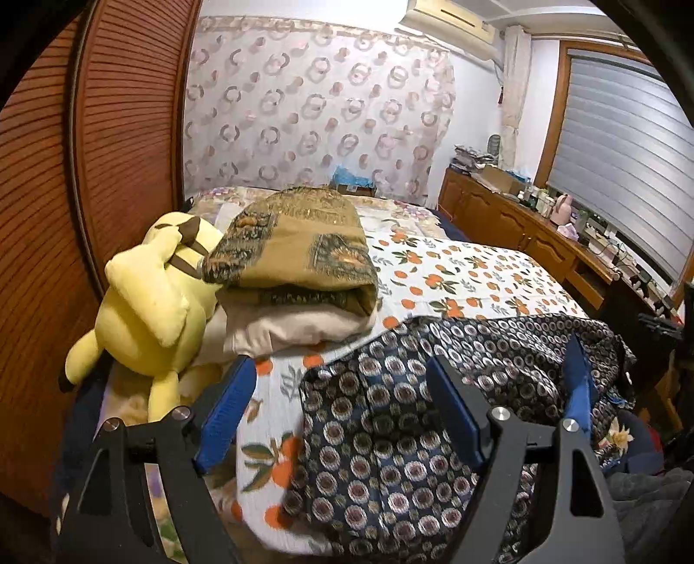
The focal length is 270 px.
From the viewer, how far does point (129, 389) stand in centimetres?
36.5

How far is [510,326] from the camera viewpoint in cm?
31.7

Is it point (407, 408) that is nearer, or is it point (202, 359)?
point (407, 408)

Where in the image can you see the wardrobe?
(109,152)

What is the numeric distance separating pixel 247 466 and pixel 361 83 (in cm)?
216.0

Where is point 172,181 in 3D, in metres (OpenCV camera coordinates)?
(-0.750, -0.495, 0.958)

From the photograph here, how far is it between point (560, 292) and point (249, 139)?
201.5 cm

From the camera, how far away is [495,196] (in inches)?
60.59

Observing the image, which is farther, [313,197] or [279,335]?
[313,197]

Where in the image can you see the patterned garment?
(434, 412)

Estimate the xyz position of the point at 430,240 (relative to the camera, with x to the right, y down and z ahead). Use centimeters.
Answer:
(18.0, -10.1, 49.9)

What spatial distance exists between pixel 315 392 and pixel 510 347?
0.810 ft

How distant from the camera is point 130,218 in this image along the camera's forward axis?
25.74 inches

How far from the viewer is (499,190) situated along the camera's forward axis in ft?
5.13

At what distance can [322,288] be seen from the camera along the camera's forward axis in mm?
252

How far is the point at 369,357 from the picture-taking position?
0.21 m

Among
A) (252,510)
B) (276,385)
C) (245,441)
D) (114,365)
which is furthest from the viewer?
(114,365)

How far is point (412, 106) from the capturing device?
1.66m

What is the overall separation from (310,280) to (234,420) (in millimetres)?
174
